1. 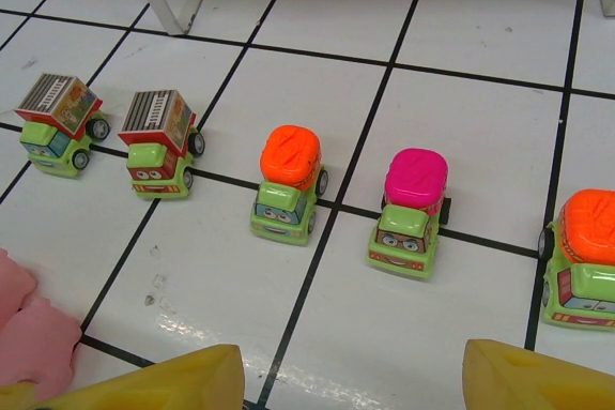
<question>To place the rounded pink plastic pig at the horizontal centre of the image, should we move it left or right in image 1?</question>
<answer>right</answer>
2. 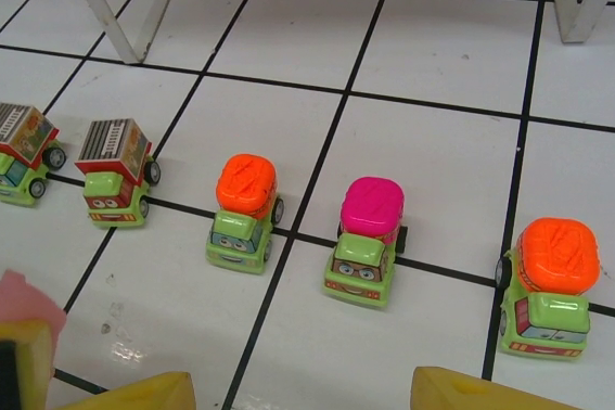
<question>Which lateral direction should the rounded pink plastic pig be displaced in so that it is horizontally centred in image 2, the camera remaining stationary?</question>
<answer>right</answer>
